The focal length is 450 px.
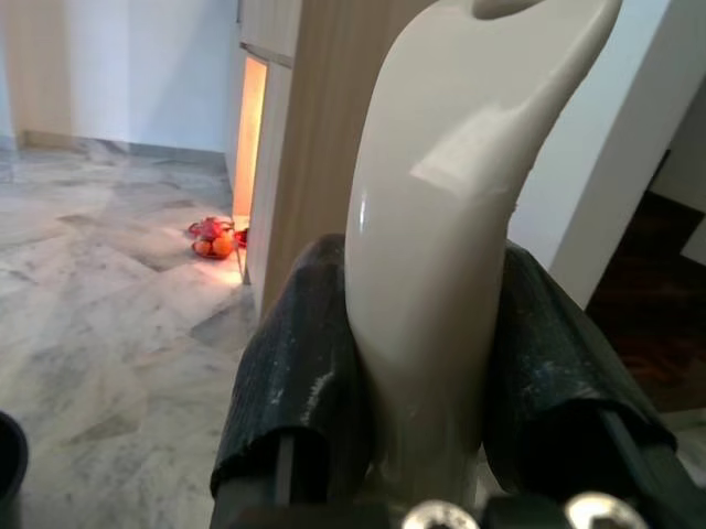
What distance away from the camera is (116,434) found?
0.942 metres

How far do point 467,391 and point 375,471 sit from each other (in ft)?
0.062

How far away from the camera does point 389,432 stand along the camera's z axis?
0.065 metres

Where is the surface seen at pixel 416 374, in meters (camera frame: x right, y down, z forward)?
(0.009, 0.016, 0.060)

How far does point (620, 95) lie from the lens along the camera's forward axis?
78.3 centimetres

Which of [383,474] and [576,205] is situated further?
[576,205]

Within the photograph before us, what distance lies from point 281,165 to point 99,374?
2.224 feet

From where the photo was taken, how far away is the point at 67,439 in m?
0.910

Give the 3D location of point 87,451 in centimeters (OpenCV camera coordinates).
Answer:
(-53.2, 39.2, 89.4)

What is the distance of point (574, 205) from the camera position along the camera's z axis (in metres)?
0.839

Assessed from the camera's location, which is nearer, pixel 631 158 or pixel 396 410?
pixel 396 410

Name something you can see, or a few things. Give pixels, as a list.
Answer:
- cream dustpan handle (463, 165)

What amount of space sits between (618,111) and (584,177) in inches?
4.85

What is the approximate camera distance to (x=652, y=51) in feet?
2.436

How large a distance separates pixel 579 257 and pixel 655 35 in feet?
1.273

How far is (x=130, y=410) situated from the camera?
1005 mm

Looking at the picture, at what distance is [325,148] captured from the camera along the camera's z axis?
1.039 metres
